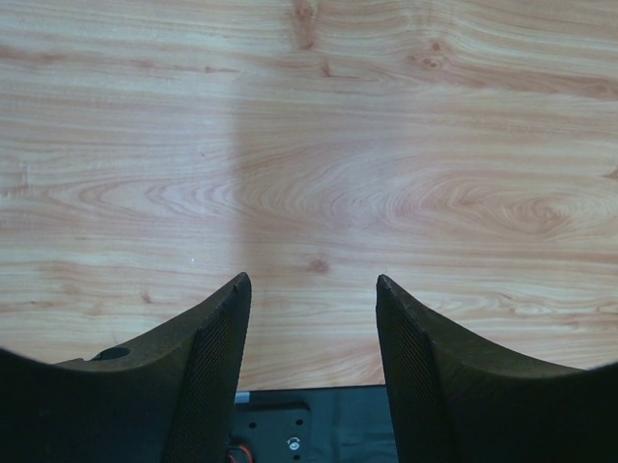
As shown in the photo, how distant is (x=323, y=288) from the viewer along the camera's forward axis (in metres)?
0.30

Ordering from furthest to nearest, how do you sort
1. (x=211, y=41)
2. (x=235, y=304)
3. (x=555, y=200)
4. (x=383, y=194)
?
(x=555, y=200), (x=383, y=194), (x=211, y=41), (x=235, y=304)

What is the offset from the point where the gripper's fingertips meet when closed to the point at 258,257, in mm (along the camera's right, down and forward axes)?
(-42, -3, 134)

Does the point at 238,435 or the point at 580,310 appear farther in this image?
the point at 580,310

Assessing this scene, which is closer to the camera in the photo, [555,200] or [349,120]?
[349,120]

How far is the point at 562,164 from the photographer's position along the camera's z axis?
299 millimetres

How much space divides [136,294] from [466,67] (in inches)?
11.38

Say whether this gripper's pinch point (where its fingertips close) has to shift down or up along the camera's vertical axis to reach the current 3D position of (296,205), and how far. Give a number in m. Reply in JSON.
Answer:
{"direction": "up", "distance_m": 0.041}

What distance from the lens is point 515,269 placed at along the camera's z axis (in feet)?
1.06

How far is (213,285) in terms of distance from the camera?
0.28 m

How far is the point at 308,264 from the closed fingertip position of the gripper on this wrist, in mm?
142

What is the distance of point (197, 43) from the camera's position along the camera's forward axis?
0.23 metres

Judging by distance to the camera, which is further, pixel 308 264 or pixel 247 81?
pixel 308 264

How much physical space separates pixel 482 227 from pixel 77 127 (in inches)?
11.86

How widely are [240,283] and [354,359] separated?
22.1 cm

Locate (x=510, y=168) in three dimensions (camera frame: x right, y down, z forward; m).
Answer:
(0.153, -0.052, 0.293)

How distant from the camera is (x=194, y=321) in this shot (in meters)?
0.10

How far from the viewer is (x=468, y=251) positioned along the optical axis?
12.24 inches

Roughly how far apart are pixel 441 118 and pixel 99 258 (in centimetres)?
26.4

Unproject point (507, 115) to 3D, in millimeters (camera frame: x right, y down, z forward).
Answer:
(143, -89, 279)

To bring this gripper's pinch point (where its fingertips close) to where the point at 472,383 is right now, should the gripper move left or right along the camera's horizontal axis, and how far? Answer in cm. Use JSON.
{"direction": "right", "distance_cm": 2.6}

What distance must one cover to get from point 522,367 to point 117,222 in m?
0.26

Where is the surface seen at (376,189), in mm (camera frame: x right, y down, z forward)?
(45, -33, 281)

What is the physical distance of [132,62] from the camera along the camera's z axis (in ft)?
0.75

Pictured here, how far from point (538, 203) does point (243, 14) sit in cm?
26.4

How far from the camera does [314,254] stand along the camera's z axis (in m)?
0.29

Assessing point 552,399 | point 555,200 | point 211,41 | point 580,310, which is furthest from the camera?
point 580,310
